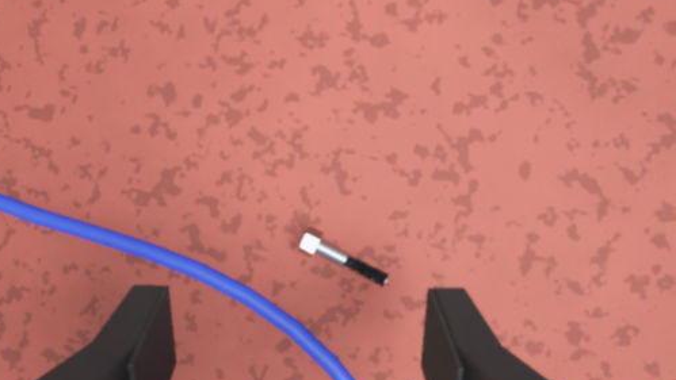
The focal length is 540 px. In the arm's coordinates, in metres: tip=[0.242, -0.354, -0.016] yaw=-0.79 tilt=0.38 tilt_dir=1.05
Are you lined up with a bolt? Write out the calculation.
Bolt: at (339, 256)
Spot straight below the gripper: (312, 295)
Offset right in the image ≈ 0.009 m
Offset up in the image ≈ 0.013 m
Image right, in the arm's axes = (cos(yaw), sin(yaw)) = (cos(-0.79), sin(-0.79)) = (0.704, -0.710)
Image up, in the arm's axes = (-sin(yaw), cos(yaw)) = (0.710, 0.704)
Move = offset right × image right + offset up × image up = 0.009 × (0.704, -0.710) + 0.013 × (0.710, 0.704) = (0.016, 0.003) m
Target = tip + move = (0.242, -0.354) + (0.016, 0.003) = (0.258, -0.351) m
Length of the move = √(0.016² + 0.003²) = 0.016 m
Lined up (within 0.02 m)? 0.016 < 0.02, so yes
